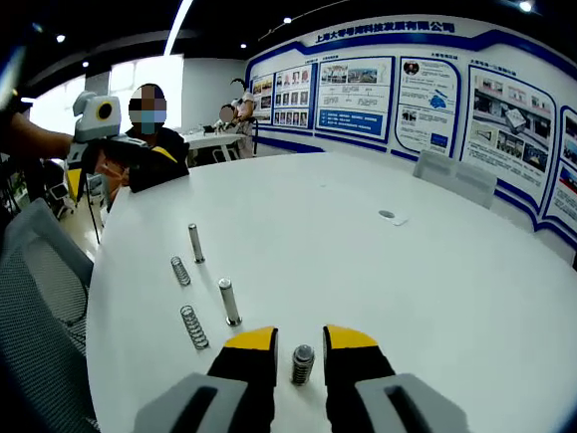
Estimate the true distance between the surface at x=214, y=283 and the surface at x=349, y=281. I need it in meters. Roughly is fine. 0.17
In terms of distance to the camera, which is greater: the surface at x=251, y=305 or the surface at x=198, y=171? surface at x=198, y=171
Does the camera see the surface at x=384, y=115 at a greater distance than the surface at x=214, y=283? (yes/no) Yes
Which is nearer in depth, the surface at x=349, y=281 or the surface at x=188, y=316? surface at x=188, y=316
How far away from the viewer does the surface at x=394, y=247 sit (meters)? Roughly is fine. 0.33
